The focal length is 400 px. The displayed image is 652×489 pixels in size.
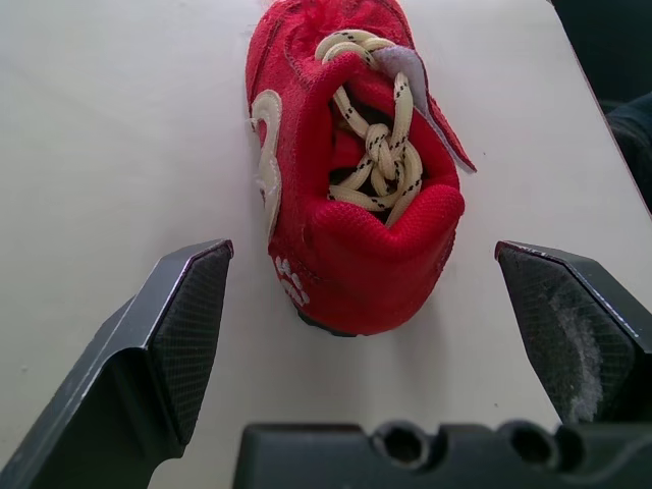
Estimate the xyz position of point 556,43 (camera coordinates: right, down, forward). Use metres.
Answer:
(0.130, -0.111, 0.218)

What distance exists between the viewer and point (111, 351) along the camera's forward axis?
5.8cm

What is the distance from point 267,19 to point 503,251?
12.3 centimetres

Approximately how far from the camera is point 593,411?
2.58 inches

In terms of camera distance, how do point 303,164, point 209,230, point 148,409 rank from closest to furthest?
point 148,409 < point 303,164 < point 209,230

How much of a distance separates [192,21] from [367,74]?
0.442ft

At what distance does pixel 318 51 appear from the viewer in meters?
0.120

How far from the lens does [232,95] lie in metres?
0.180

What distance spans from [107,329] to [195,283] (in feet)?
0.062

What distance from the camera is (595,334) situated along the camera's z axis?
0.218ft

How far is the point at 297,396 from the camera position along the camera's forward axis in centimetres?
12.3

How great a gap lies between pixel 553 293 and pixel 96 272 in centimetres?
13.9

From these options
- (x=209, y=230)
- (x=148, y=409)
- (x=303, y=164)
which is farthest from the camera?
(x=209, y=230)

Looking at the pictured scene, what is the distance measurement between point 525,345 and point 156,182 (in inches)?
5.44

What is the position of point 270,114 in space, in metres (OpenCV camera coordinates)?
(-0.016, -0.039, 0.121)

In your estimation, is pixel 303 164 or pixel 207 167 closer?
pixel 303 164

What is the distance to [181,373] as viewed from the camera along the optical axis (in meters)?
0.069

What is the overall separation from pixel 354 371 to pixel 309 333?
0.062 feet

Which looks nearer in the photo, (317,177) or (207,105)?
(317,177)

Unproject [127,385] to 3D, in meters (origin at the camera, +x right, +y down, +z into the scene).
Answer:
(-0.030, 0.021, 0.060)

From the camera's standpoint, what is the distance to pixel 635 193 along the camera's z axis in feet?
0.572

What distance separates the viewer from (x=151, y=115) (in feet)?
0.562

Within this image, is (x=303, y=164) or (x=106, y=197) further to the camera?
(x=106, y=197)
